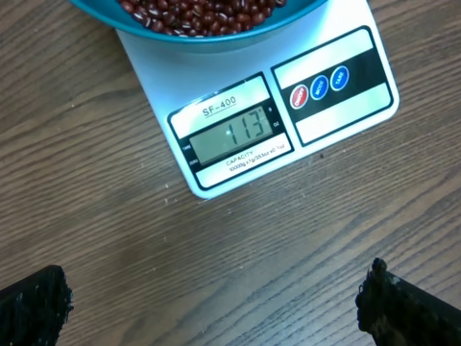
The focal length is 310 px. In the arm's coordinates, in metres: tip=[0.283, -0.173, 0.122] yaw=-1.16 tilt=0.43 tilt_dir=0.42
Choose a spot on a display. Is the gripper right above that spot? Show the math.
Display: at (231, 135)
Where the gripper would land: (220, 216)
Error right in the picture ≈ 0.007 m
Error up in the picture ≈ 0.057 m
Picture right, in the arm's axes = (cos(yaw), sin(yaw)) = (cos(-1.16), sin(-1.16)) = (0.399, -0.917)
Picture up, in the arm's axes = (-sin(yaw), cos(yaw)) = (0.917, 0.399)
Move = error right × picture right + error up × picture up = 0.007 × (0.399, -0.917) + 0.057 × (0.917, 0.399) = (0.055, 0.016) m
Target = tip + move = (0.283, -0.173) + (0.055, 0.016) = (0.338, -0.157) m
Length of the move = √(0.055² + 0.016²) = 0.057 m
Lined up (within 0.02 m)? 0.057 ≥ 0.02, so no
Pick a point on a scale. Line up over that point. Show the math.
Scale: at (254, 105)
Where the gripper would land: (220, 216)
Error right in the picture ≈ 0.022 m
Error up in the picture ≈ 0.076 m
Picture right, in the arm's axes = (cos(yaw), sin(yaw)) = (cos(-1.16), sin(-1.16)) = (0.399, -0.917)
Picture up, in the arm's axes = (-sin(yaw), cos(yaw)) = (0.917, 0.399)
Move = error right × picture right + error up × picture up = 0.022 × (0.399, -0.917) + 0.076 × (0.917, 0.399) = (0.078, 0.010) m
Target = tip + move = (0.283, -0.173) + (0.078, 0.010) = (0.361, -0.163) m
Length of the move = √(0.078² + 0.010²) = 0.079 m
Lined up already (within 0.02 m)? 0.079 ≥ 0.02, so no
